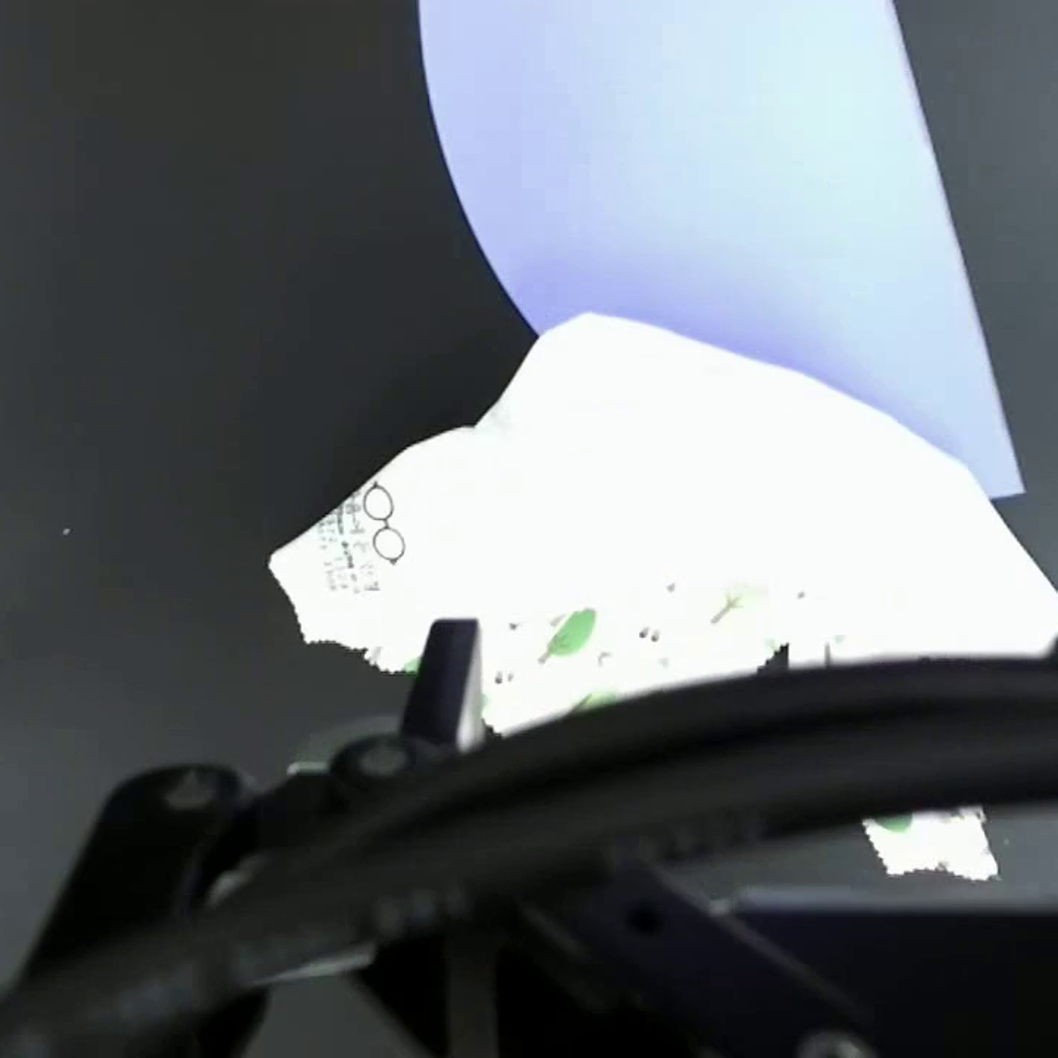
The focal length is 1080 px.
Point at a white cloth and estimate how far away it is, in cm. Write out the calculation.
Position in the image: (682, 516)
Opposite edges: (270, 563), (958, 463)
Size in the image = √((958 - 270)² + (563 - 463)²) = 695 px
Physical size ≈ 20.3 cm
Depth = focal length · physical size / size in the image = 1080 · 20.3 / 695 = 31.5 cm
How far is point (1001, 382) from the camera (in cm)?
28.9
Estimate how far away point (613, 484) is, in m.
0.31
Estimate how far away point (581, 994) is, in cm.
8.2
